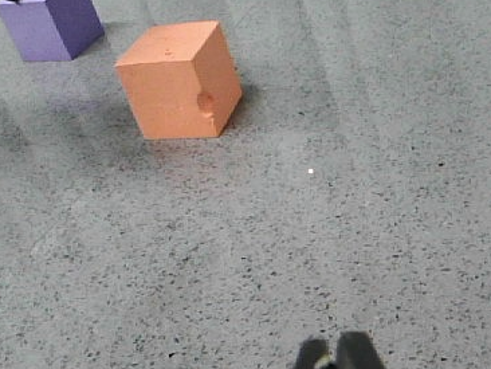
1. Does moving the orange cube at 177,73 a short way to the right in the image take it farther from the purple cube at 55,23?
Yes.
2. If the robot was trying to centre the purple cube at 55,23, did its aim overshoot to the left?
No.
